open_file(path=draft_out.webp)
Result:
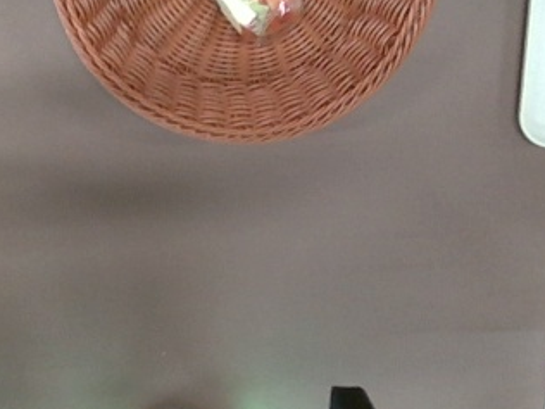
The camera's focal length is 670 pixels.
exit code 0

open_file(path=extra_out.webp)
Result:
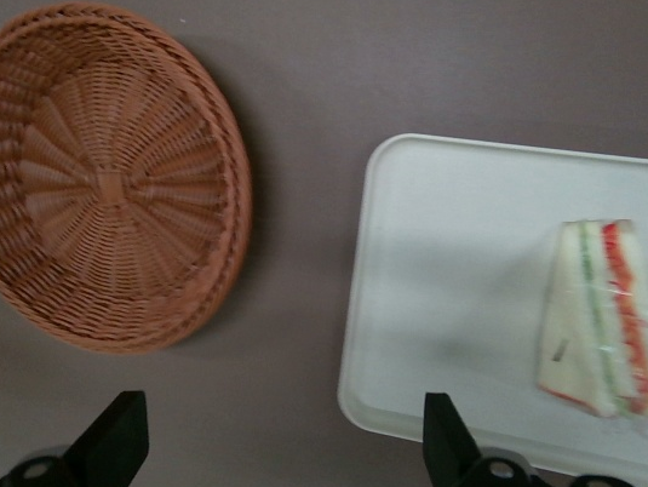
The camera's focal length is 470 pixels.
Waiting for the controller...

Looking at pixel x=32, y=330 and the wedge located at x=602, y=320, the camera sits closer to the wedge located at x=602, y=320.
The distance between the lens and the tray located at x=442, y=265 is 39.4 centimetres.
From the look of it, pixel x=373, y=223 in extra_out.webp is 39.9 centimetres from the camera.
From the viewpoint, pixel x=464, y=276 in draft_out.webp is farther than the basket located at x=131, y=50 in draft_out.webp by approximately 14.5 centimetres.
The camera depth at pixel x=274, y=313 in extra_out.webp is 43.7 centimetres.
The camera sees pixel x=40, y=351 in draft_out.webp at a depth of 68.3 centimetres.
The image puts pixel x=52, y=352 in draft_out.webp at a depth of 68.4 centimetres.
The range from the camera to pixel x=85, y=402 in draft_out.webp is 71.5 centimetres.
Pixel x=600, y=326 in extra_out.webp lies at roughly 31.1 centimetres from the camera.
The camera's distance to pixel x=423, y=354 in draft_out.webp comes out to 71.8 centimetres.
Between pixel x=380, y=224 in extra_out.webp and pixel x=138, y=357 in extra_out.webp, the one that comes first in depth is pixel x=380, y=224 in extra_out.webp.
